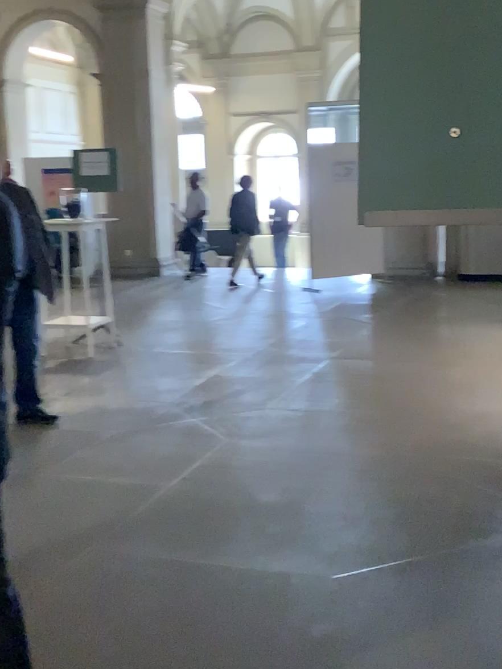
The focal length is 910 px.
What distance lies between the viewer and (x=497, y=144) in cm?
138

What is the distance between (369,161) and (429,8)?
250mm

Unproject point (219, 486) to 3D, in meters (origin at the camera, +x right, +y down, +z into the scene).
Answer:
(-0.15, 0.74, 4.46)

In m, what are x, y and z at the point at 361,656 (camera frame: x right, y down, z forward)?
(0.34, 1.00, 2.87)

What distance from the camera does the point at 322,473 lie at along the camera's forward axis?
15.1 feet

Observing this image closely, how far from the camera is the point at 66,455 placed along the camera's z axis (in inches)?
194

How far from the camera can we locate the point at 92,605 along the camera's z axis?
3.23 meters

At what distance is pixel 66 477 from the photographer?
459 cm

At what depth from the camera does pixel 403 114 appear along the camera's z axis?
55.2 inches

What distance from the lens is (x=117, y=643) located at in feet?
9.75

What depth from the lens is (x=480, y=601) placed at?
3.21m

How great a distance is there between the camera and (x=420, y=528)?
3.84 metres

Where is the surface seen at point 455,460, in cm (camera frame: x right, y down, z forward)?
(104, 64, 467)
